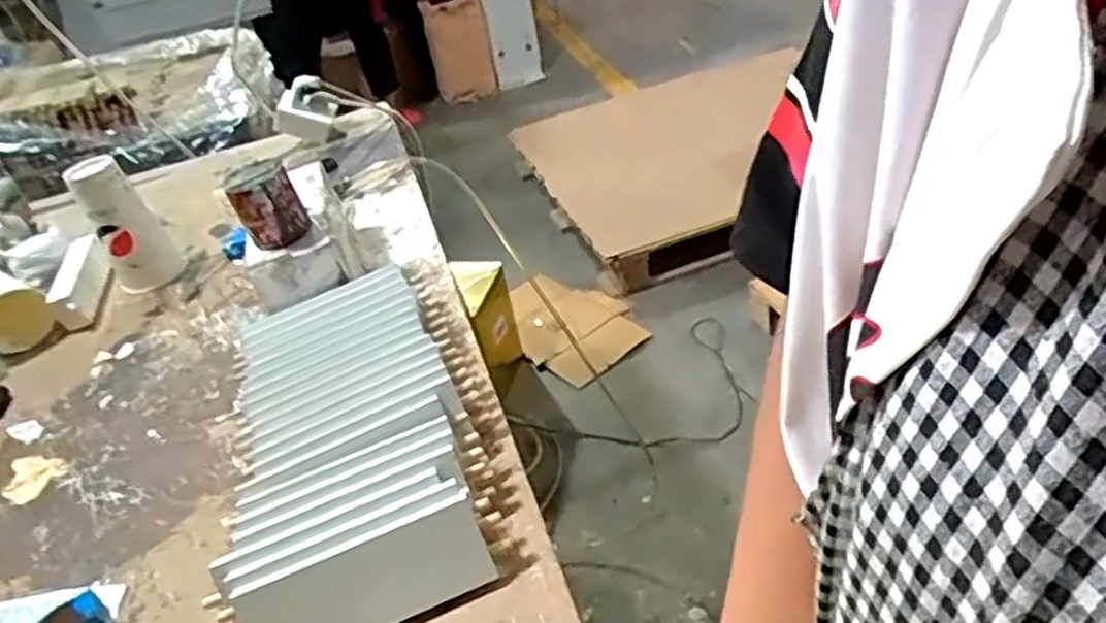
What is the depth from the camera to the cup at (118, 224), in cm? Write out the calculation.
Edge pixels: (91, 157), (161, 287)
Real size across the view ~ 19.8 cm
Size in pixels = sqrt((161 - 91)**2 + (287 - 157)**2) = 148 px
Focal length ~ 820 px
Distance = focal length * real size / size in pixels = 820 * 19.8 / 148 = 109.7 cm
